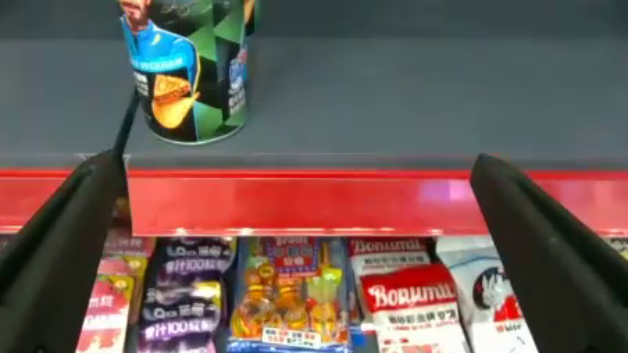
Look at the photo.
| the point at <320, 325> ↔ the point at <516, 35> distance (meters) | 0.42 |
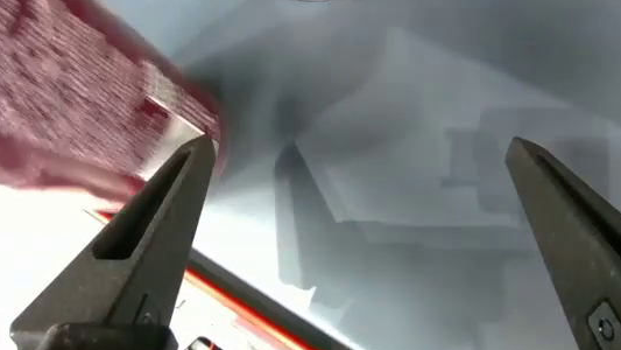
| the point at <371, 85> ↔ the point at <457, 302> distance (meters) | 0.10 |
